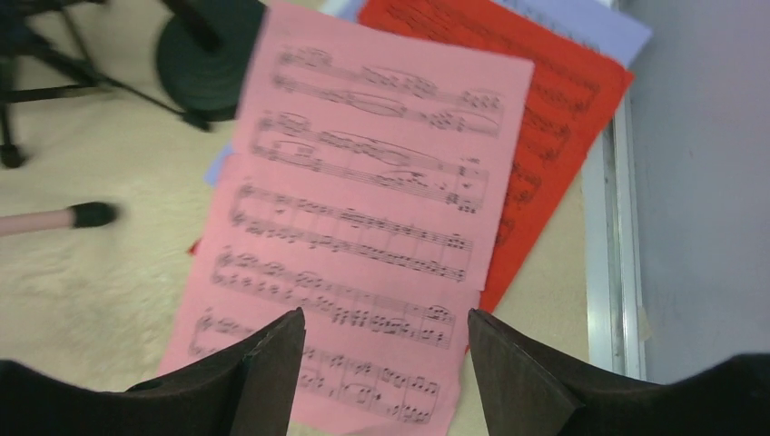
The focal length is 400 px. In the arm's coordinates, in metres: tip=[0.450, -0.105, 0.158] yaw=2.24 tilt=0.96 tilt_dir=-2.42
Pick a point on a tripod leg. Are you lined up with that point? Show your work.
Tripod leg: at (12, 158)
Spot straight below the gripper: (400, 316)
Gap right in the image ~ -0.308 m
Gap up in the image ~ 0.124 m
Image right, in the arm's axes = (cos(yaw), sin(yaw)) = (cos(2.24), sin(2.24)) = (-0.620, 0.784)
Image up, in the arm's axes = (-sin(yaw), cos(yaw)) = (-0.784, -0.620)
Move = gap right * image right + gap up * image up = -0.308 * (-0.620, 0.784) + 0.124 * (-0.784, -0.620) = (0.094, -0.318) m
New position = tip + move = (0.450, -0.105) + (0.094, -0.318) = (0.544, -0.423) m
Length of the move = sqrt(0.094**2 + (-0.318)**2) = 0.332 m
Lined up (within 0.02 m)? 0.332 >= 0.02, so no
